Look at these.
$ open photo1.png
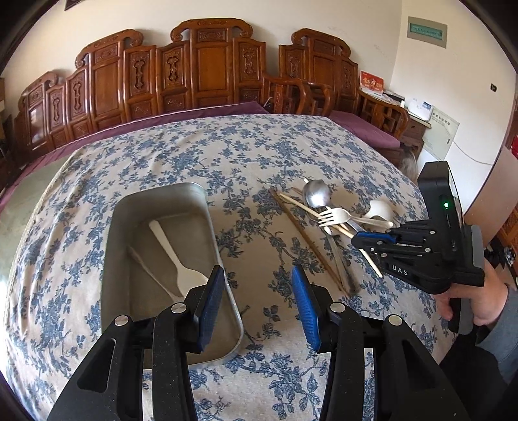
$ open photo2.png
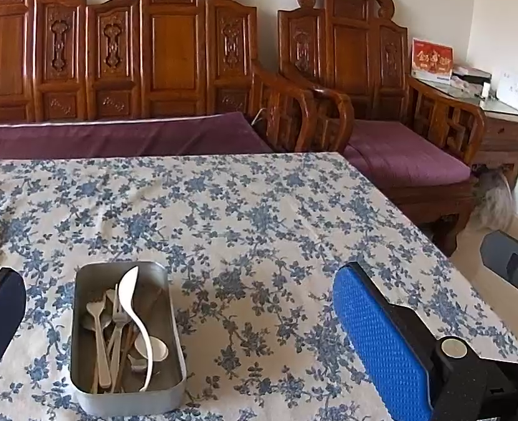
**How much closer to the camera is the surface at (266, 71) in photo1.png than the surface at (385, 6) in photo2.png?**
57 cm

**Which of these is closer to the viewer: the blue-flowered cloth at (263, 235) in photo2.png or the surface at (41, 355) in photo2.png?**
the surface at (41, 355) in photo2.png

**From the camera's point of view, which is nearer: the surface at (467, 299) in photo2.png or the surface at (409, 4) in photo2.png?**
the surface at (467, 299) in photo2.png

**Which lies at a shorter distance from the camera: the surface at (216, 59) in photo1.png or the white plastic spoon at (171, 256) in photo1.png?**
the white plastic spoon at (171, 256) in photo1.png

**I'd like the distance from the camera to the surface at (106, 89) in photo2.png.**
roughly 137 cm

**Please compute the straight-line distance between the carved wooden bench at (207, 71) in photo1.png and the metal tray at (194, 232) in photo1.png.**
roughly 119 cm

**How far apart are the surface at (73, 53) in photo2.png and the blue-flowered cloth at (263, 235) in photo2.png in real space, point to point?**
roughly 114 cm

